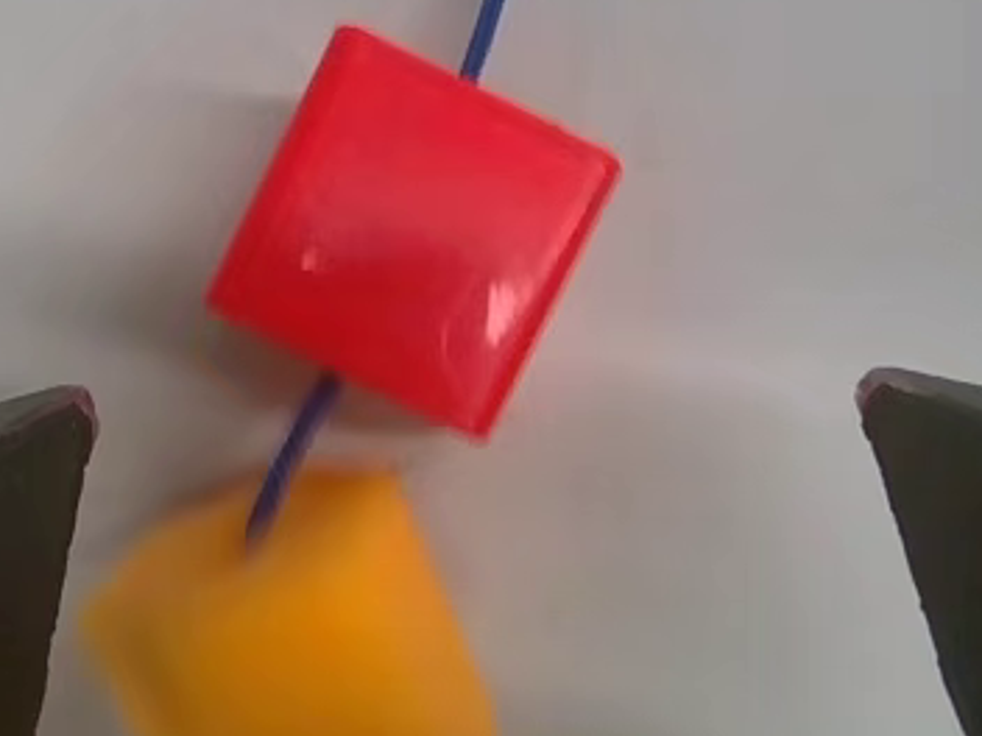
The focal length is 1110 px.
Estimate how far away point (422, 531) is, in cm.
12.0
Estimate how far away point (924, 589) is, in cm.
9.1
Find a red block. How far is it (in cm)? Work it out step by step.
Position in the image: (414, 227)
Edge pixels: (343, 374), (482, 91)
Apparent span = √((482 − 343)² + (374 − 91)²) = 315 px
Physical span ≈ 2.7 cm
Depth = focal length × physical span / apparent span = 1110 × 2.7 / 315 = 9.5 cm
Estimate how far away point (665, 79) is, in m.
0.12
